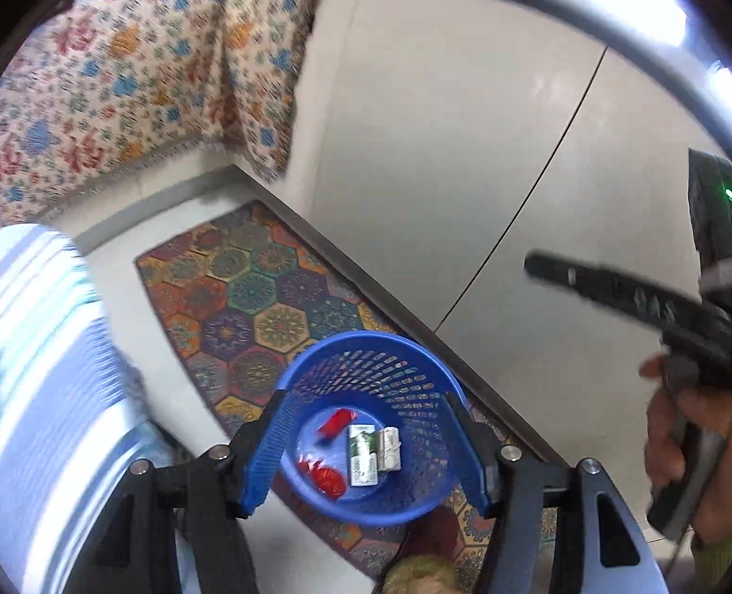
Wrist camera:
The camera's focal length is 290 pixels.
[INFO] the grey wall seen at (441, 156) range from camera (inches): 15.8
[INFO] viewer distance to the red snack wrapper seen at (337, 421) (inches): 19.9
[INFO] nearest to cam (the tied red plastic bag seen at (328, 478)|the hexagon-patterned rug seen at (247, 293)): tied red plastic bag
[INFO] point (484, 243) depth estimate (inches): 16.8
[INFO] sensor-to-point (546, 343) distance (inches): 16.4
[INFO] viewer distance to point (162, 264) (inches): 26.2
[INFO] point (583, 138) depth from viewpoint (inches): 9.5
